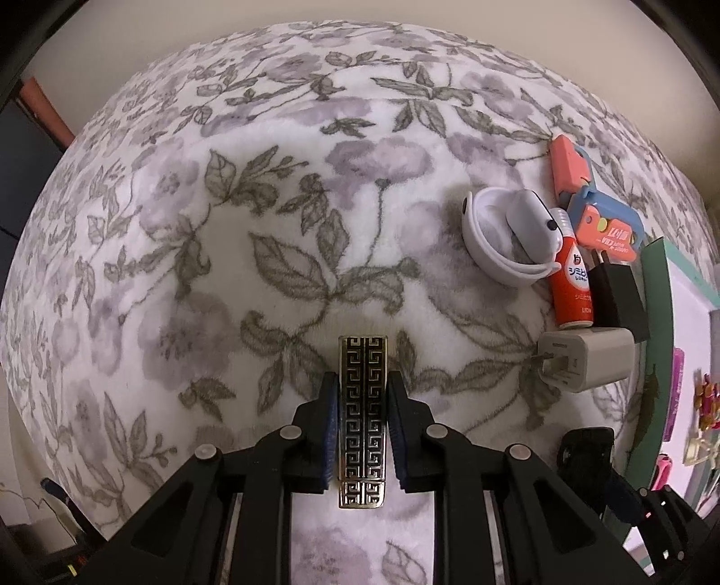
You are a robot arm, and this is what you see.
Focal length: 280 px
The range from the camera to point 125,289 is 0.144 m.
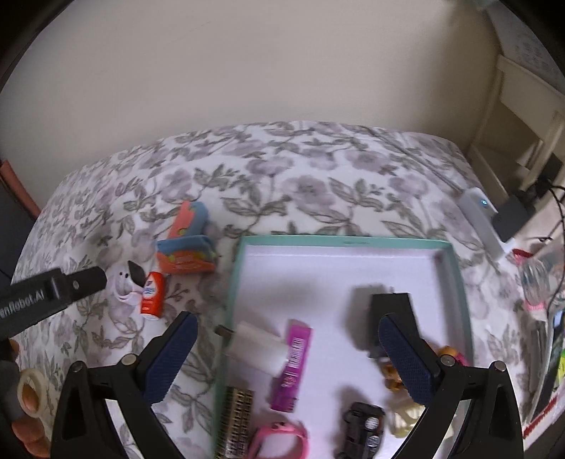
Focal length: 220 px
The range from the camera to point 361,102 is 0.378 m.
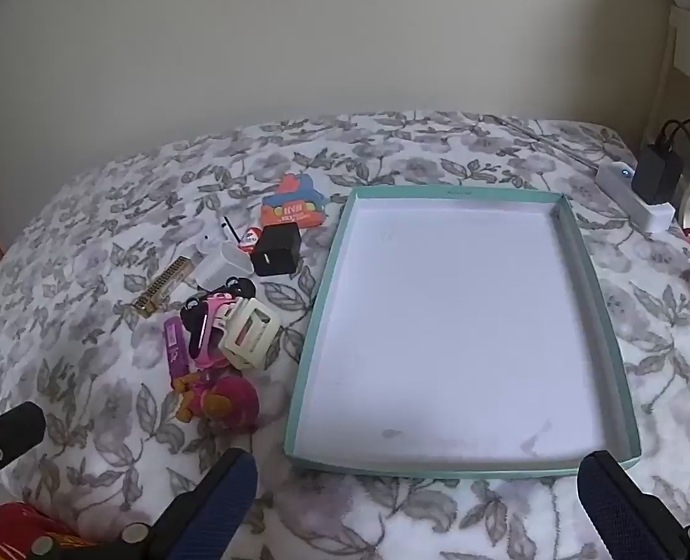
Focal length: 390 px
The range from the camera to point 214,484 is 0.083 m.
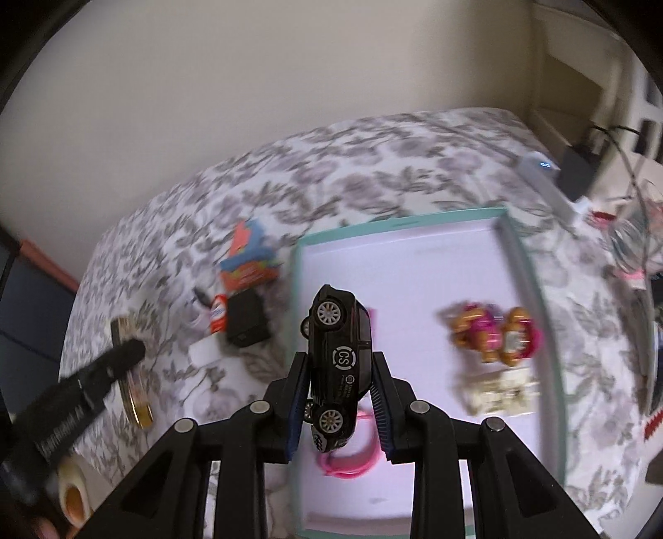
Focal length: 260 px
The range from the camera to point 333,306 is 0.108 m.
